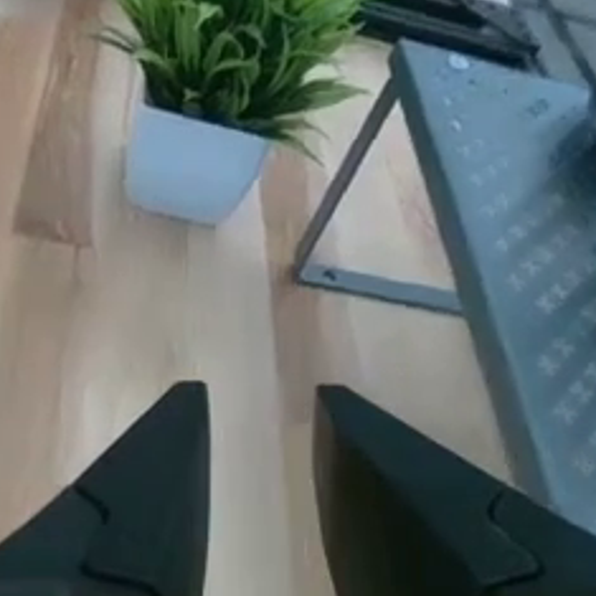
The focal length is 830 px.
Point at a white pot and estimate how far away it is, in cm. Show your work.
Position in the image: (196, 158)
Opposite edges: (128, 150), (249, 187)
Apparent size = sqrt((249 - 128)**2 + (187 - 150)**2) = 127 px
Real size ~ 6.3 cm
Distance from the camera = focal length * real size / apparent size = 830 * 6.3 / 127 = 41.2 cm
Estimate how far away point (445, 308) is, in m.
0.448
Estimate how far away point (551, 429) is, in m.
0.212
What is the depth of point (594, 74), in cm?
284.2
